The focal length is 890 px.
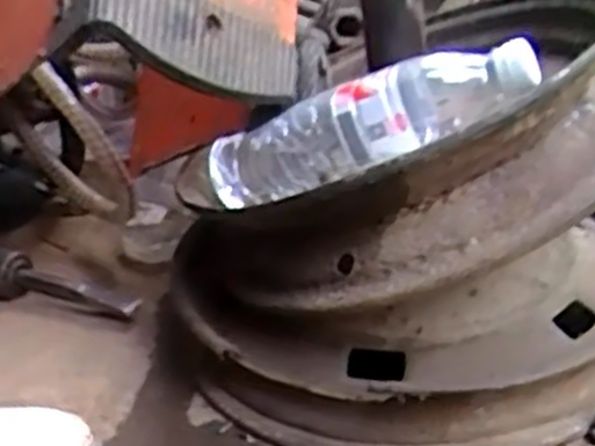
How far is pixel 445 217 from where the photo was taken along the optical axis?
517mm

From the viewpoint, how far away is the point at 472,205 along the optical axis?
516mm

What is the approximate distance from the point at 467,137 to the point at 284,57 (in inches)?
6.44

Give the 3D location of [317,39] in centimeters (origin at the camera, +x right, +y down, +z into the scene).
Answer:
(1.5, -14.0, 68.0)

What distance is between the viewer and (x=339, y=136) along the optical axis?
22.45 inches

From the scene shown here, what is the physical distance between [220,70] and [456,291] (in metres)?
0.210

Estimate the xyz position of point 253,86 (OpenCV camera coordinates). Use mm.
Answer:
(-27, -85, 554)

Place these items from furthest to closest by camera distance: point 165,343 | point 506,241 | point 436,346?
1. point 165,343
2. point 436,346
3. point 506,241

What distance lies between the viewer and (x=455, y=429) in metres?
0.542

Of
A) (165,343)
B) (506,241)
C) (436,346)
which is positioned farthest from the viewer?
(165,343)

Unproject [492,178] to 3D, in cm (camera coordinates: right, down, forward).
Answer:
(11.2, -2.5, 51.5)

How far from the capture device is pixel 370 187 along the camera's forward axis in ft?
1.590

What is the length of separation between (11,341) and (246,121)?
0.270m

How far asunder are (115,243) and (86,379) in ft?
0.671

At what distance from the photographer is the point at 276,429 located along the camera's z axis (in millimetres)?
574

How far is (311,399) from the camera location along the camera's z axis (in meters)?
0.563

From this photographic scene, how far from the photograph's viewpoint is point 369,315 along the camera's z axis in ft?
1.936

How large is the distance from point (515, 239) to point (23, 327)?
16.67 inches

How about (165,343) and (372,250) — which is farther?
(165,343)

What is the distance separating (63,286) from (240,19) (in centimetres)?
30.0

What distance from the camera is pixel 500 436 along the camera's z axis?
1.786 ft

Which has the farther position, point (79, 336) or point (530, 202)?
point (79, 336)
